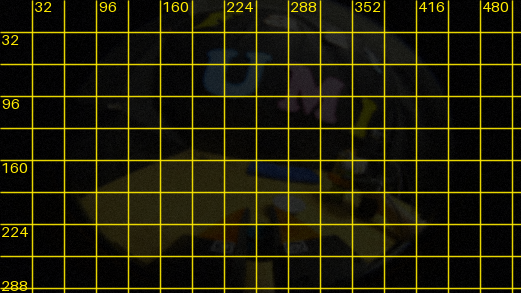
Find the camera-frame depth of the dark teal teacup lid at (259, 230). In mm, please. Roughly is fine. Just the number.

104

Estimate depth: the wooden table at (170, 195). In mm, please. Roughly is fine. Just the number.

242

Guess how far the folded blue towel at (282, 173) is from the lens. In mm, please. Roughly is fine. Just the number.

557

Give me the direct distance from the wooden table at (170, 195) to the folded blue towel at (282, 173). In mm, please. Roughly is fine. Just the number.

450

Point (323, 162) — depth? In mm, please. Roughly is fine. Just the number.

757

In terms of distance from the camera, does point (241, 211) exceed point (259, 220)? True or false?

false

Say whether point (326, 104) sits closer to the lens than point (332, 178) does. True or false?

false

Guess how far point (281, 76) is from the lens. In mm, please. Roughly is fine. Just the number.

562

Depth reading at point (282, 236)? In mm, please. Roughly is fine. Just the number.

79

